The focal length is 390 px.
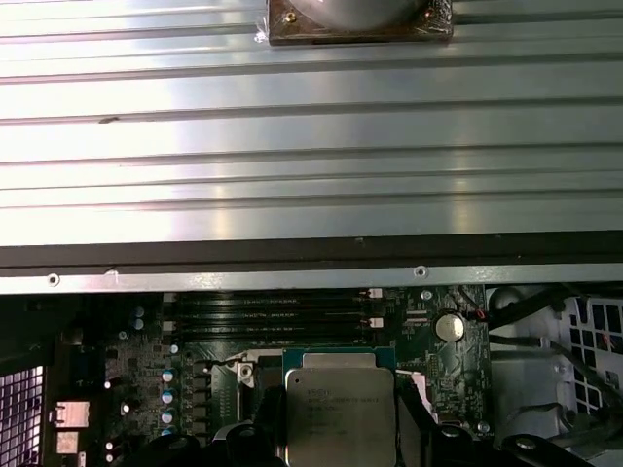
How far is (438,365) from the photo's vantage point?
0.916 feet

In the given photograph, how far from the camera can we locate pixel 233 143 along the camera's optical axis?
1.084 ft

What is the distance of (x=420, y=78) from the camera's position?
1.085 ft

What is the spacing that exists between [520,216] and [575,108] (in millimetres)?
106

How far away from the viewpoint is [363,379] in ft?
0.467

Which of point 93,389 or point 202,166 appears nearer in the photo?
point 93,389

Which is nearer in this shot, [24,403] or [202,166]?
[24,403]

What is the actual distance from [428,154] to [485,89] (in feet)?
0.250

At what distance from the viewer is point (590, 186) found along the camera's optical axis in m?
0.316

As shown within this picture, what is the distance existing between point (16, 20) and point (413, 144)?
38.1cm

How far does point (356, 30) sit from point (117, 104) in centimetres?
21.9

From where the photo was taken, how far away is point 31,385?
0.242 meters

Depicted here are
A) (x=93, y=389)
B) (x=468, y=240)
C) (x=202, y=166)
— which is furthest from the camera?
(x=202, y=166)

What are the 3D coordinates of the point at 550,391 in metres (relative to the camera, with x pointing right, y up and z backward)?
(0.181, -0.115, -0.288)

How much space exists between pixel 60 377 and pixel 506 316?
32.6 cm

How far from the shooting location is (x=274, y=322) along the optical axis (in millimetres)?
286

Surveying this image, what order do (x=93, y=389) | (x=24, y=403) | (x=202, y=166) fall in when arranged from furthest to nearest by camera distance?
(x=202, y=166)
(x=93, y=389)
(x=24, y=403)

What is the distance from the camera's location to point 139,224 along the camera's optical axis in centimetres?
32.7

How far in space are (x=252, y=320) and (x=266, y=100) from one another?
0.186 meters

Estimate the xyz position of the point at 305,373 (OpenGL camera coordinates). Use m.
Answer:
(-0.002, -0.051, -0.146)

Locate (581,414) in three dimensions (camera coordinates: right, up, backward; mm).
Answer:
(190, -123, -267)

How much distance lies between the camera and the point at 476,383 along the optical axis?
277mm

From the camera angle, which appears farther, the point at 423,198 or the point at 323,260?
the point at 423,198
